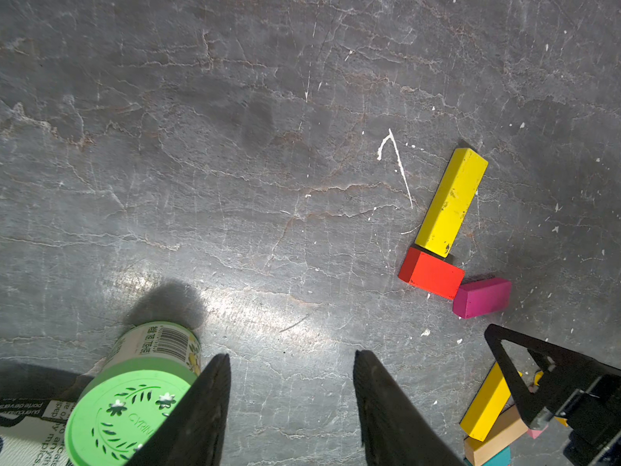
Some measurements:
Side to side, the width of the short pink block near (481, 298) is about 3 cm.
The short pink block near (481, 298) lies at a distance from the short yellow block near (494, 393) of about 13 cm.
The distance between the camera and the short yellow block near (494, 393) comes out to 30 cm.
